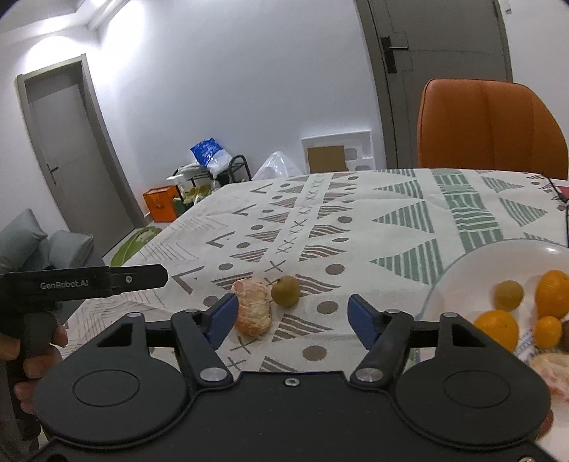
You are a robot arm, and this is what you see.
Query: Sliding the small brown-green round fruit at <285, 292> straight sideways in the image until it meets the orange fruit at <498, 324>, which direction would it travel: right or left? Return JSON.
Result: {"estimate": "right"}
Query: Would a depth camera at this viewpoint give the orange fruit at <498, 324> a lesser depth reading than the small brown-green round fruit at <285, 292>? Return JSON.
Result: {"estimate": "yes"}
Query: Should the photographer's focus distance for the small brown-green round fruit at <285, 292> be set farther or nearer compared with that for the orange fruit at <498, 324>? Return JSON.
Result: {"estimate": "farther"}
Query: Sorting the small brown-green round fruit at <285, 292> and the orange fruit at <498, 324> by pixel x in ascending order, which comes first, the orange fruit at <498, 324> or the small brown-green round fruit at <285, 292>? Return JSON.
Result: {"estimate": "the small brown-green round fruit"}
